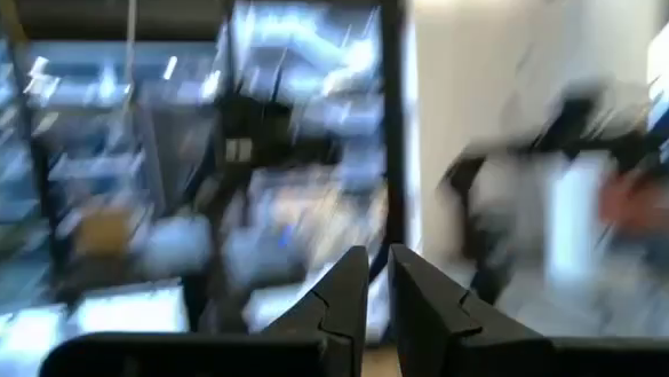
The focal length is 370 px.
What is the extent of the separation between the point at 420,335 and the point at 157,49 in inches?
69.29

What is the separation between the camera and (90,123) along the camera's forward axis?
151.3 cm

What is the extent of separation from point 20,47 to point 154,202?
0.78 metres

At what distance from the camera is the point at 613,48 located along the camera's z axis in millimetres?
2008

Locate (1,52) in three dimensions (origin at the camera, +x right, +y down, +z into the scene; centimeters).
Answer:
(-127.7, -52.2, 146.1)

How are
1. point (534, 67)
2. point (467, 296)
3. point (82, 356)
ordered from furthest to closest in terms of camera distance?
point (534, 67) → point (467, 296) → point (82, 356)

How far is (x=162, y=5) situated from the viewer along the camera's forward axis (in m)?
1.54

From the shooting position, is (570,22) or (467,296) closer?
(467,296)

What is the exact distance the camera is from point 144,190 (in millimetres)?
1531

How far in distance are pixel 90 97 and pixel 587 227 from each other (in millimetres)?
2465

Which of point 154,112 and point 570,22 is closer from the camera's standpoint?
point 154,112

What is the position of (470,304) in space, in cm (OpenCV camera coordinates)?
(2.5, 2.1, 6.6)

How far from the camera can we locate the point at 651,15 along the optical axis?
79.91 inches

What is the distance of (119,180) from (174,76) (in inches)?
18.97

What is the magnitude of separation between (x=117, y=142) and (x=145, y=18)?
0.52 metres

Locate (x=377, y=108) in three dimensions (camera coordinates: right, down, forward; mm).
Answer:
(191, -350, 1626)

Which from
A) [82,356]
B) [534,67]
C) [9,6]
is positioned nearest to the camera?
[82,356]

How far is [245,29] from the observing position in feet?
5.06

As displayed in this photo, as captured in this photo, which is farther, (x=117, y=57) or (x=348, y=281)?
(x=117, y=57)

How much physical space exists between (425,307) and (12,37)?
1971 millimetres

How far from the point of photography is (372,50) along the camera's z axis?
1.61 metres

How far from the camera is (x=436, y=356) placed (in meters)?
0.06

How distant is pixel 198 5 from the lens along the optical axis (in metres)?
1.55
